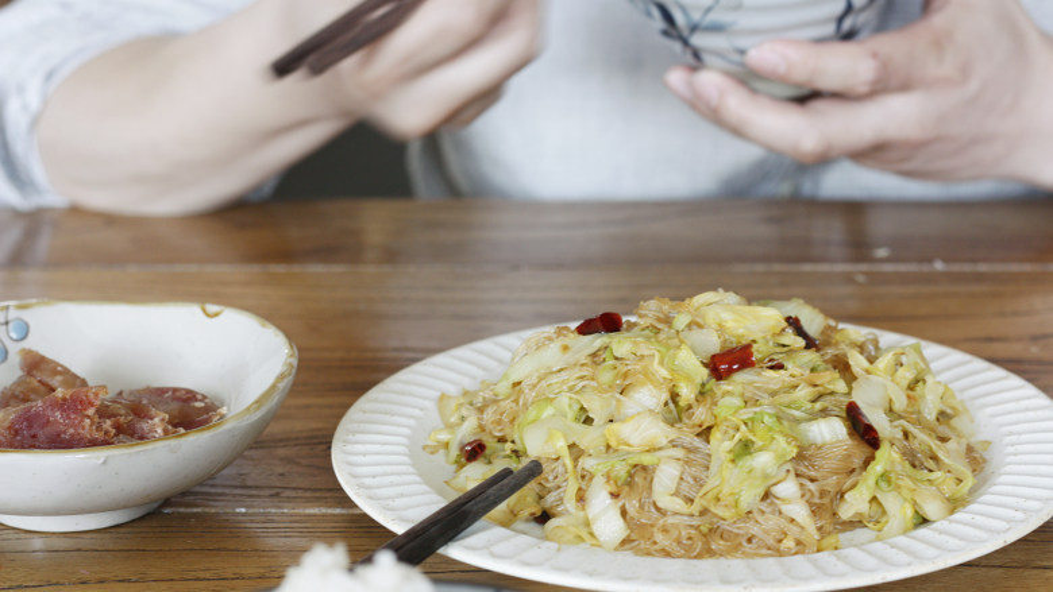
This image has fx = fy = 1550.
[request] The stir-fried cabbage and glass noodles @ 714,433: how long, in mm? A rough figure will do. Format: JSON
[reply] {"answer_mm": 190}
[request] Can you tell how far the stir-fried cabbage and glass noodles @ 714,433 is from the camera, in mm? A rough figure will do. Format: JSON
[reply] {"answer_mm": 536}
